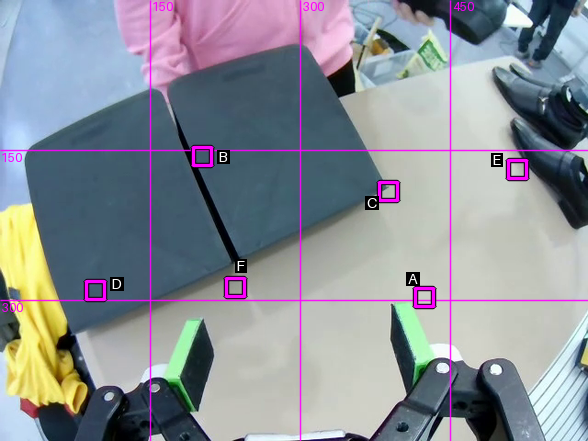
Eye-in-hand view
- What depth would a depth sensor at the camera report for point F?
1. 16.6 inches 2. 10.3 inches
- 1
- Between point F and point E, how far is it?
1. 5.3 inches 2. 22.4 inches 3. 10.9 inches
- 2
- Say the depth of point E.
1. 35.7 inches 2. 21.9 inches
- 2
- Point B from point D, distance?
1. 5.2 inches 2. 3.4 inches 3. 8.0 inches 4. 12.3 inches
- 3
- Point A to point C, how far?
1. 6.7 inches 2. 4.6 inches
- 1
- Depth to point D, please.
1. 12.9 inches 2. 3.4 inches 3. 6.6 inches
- 1
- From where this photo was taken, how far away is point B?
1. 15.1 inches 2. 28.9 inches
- 1
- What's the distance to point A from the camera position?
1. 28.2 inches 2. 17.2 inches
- 2
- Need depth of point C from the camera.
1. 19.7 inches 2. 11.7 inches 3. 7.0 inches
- 1
